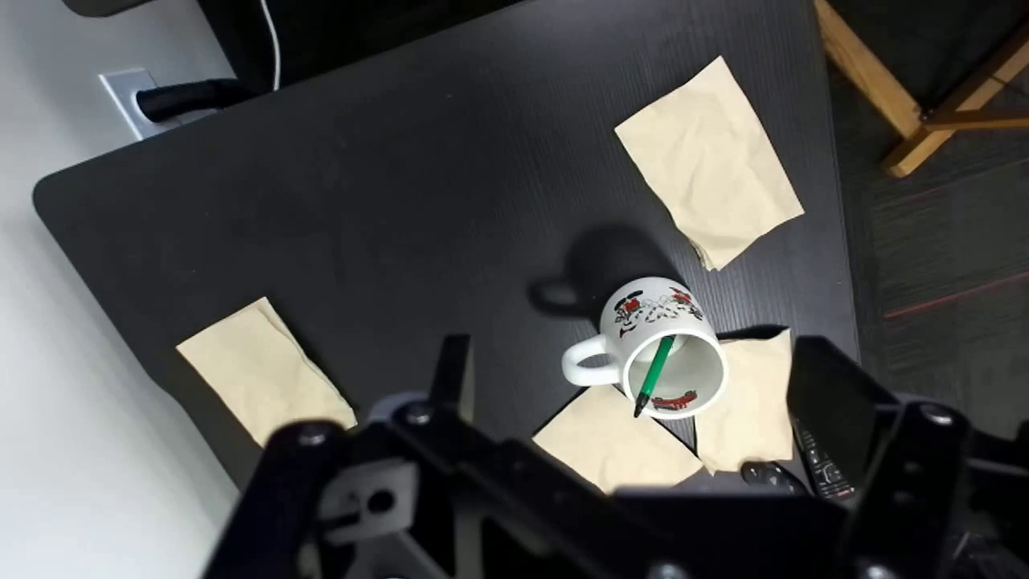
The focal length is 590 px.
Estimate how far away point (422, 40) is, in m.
0.481
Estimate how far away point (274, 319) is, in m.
0.575
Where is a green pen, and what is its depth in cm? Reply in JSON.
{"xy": [645, 392], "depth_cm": 50.0}
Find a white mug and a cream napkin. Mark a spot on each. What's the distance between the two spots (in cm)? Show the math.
White mug: pixel (652, 310), depth ≈ 50.9 cm
Cream napkin: pixel (694, 139), depth ≈ 51.8 cm
Difference across the image ≈ 15.5 cm
Depth difference = 51.8 − 50.9 = 0.9 cm
Total distance = √(difference across the image² + depth difference²) = √(15.5² + 0.9²) = 15.5 cm
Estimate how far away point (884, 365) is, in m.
1.650
